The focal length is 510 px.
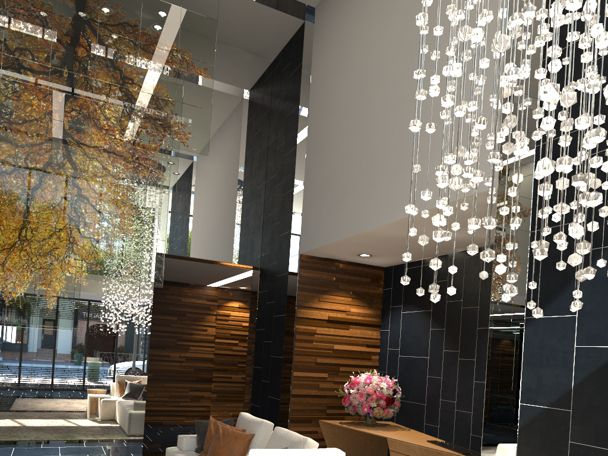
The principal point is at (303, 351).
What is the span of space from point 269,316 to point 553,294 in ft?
14.9

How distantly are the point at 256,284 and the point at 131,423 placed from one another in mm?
2698

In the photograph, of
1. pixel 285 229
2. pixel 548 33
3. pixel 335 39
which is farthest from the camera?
pixel 285 229

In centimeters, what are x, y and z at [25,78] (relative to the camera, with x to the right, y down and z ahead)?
(-298, -291, 548)

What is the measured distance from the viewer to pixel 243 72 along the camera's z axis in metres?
7.51

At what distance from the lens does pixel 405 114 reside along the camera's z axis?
4635 millimetres

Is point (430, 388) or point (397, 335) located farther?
point (397, 335)

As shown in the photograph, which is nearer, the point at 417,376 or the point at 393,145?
the point at 393,145

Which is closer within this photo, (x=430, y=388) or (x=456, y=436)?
(x=456, y=436)

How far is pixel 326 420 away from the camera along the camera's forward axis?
21.8 feet

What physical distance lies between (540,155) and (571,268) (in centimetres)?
99

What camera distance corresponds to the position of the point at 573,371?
2992 mm

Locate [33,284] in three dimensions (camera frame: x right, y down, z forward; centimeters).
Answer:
(-293, -73, 555)

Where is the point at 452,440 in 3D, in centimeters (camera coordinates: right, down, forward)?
(164, 99, 565)

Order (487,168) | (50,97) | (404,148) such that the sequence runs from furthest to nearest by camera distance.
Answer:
(50,97) → (404,148) → (487,168)

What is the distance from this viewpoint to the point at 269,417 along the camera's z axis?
23.0 feet

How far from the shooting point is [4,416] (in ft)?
20.5

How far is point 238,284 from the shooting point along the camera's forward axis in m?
9.86

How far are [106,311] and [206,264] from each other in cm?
170

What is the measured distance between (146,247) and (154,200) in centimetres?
57

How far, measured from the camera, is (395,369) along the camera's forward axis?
21.9ft

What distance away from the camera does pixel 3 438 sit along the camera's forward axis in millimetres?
6264

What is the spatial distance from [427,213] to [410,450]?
3248mm
